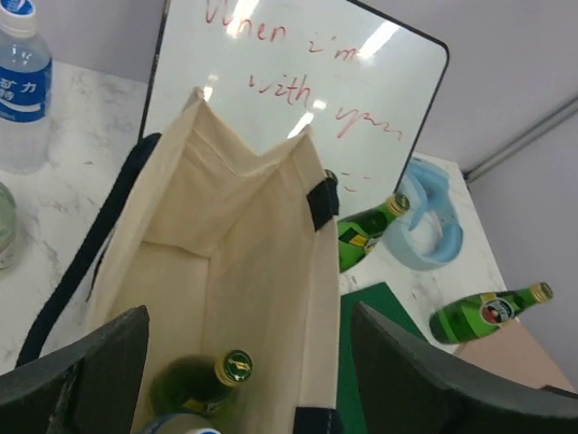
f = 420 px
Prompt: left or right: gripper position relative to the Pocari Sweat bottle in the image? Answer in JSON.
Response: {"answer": "right"}

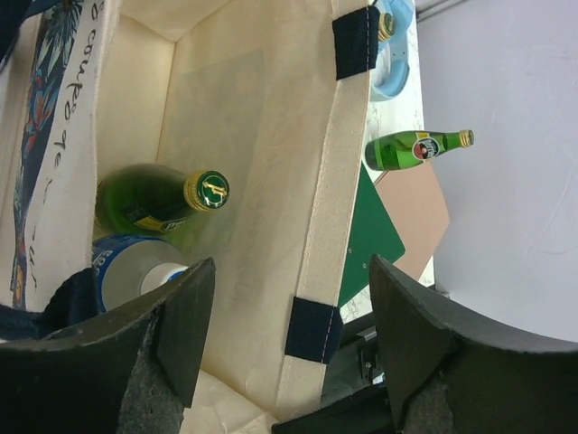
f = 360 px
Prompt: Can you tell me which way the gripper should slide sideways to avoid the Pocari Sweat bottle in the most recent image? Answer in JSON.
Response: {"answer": "right"}

